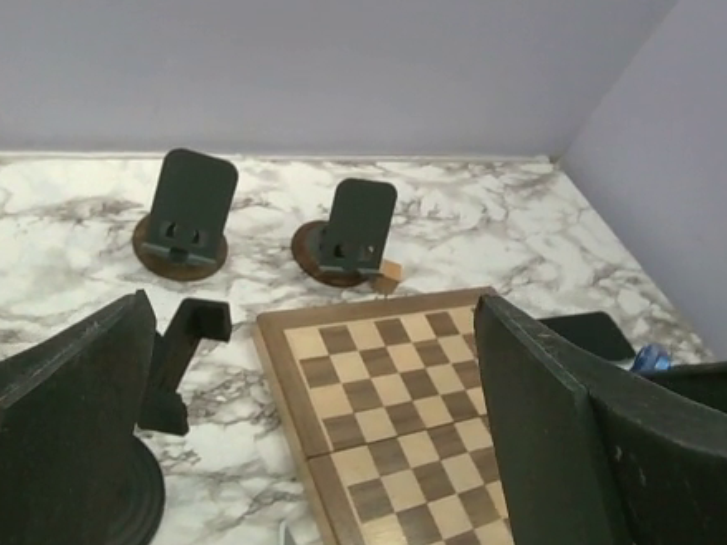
From where the picture was taken, the surface at (423, 486) is about 54.1 cm away.
The surface at (52, 121) has a depth from the camera of 64.4 cm.
The distance separating the surface at (86, 381) and the surface at (467, 358) is roughly 56.8 cm.
The depth of the surface at (424, 186) exceeds that of the surface at (467, 358) by 21.5 cm.
Of the two, the surface at (222, 151) and the surface at (86, 381), the farther is the surface at (222, 151).
The surface at (621, 95) has a depth from the camera of 97.0 cm.
The estimated distance from the surface at (222, 151) to the surface at (621, 95) is 60.5 cm.
The vector from the surface at (52, 121) to the surface at (423, 486) has a length of 50.3 cm.
